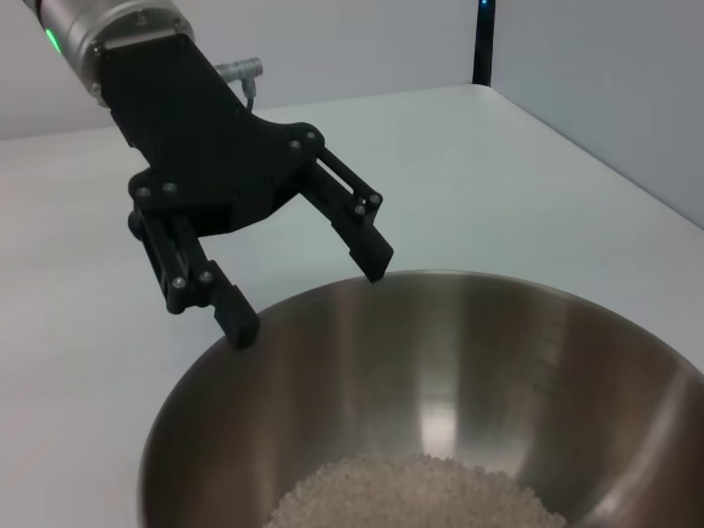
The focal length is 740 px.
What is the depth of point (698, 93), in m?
0.56
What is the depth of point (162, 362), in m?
0.45
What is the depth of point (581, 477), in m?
0.34
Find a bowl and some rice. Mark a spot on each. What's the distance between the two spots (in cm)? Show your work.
Bowl: at (500, 374), depth ≈ 36.6 cm
Rice: at (414, 492), depth ≈ 35.5 cm
Difference across the image ≈ 6.9 cm
Depth difference = 36.6 - 35.5 = 1.1 cm
Total distance = √(difference across the image² + depth difference²) = √(6.9² + 1.1²) = 7.0 cm
